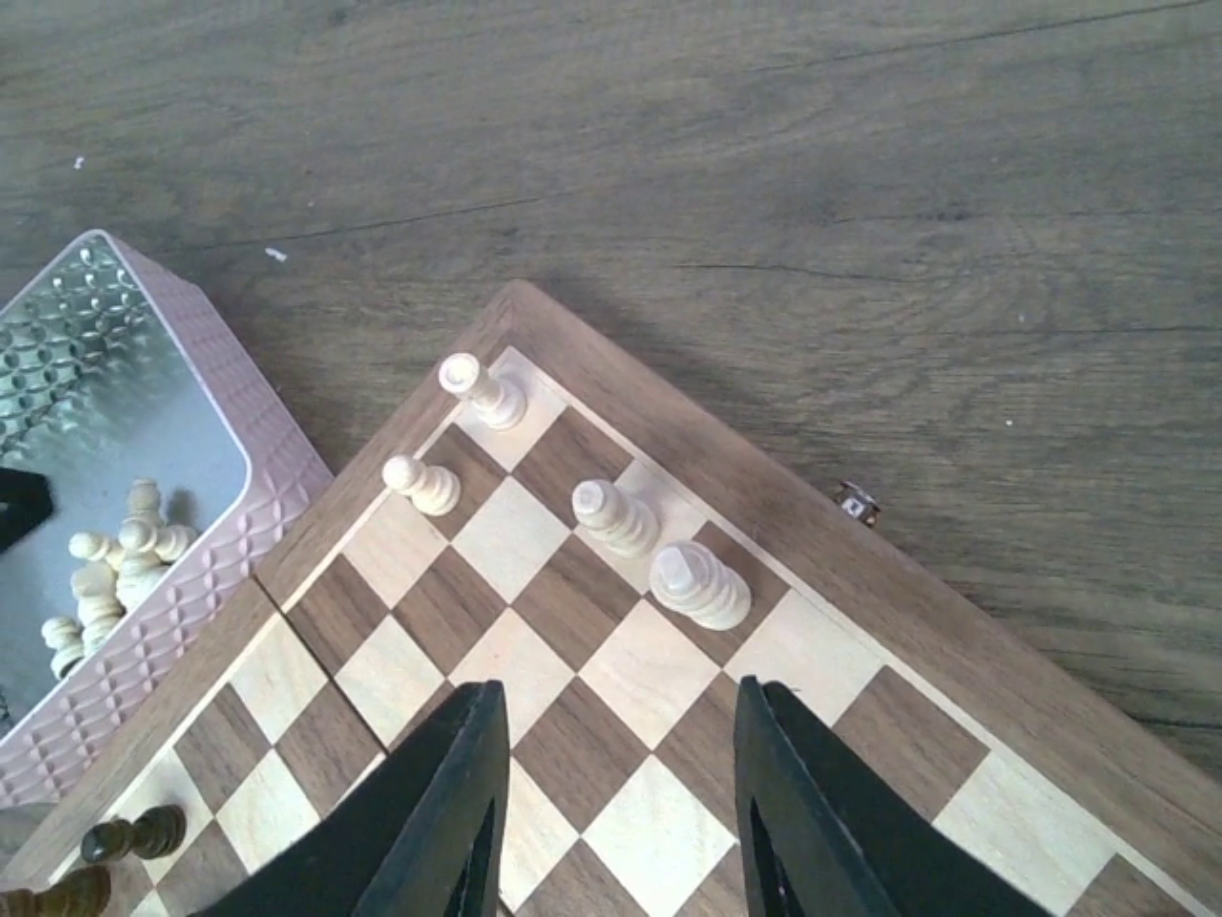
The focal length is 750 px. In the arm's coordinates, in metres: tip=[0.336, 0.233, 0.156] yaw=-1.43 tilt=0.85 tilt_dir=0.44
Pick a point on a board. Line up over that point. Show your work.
Board: pixel (405, 606)
Where the gripper would land: (767, 733)
Gap right in the picture ≈ -0.110 m
Gap up in the picture ≈ 0.038 m
Picture right, in the arm's axes = (cos(yaw), sin(yaw)) = (cos(-1.43), sin(-1.43)) = (0.140, -0.990)
Picture up, in the arm's axes = (-sin(yaw), cos(yaw)) = (0.990, 0.140)
Move = gap right * picture right + gap up * picture up = -0.110 * (0.140, -0.990) + 0.038 * (0.990, 0.140) = (0.022, 0.114) m
Target = tip + move = (0.336, 0.233) + (0.022, 0.114) = (0.358, 0.347) m
Distance to move = sqrt(0.022^2 + 0.114^2) = 0.116 m
Lined up to begin with (within 0.02 m)? 0.116 >= 0.02, so no
